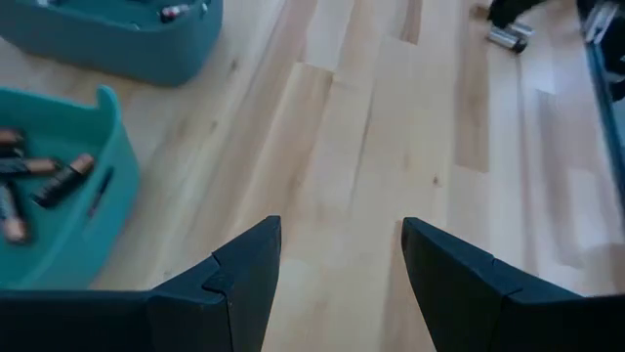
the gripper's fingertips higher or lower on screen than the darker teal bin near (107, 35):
lower
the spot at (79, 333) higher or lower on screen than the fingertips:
lower
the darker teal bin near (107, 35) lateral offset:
16.9 cm left
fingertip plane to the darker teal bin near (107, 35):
16.5 cm
